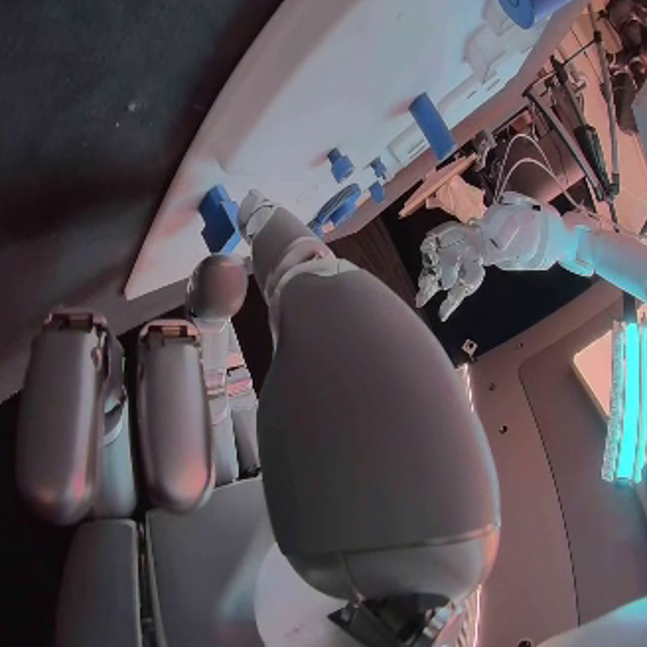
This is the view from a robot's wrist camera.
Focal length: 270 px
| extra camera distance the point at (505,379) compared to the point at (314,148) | 2207mm. |
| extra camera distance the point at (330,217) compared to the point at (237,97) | 222mm. |
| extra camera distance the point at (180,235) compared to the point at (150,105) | 78mm. |
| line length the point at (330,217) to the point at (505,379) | 2793mm. |
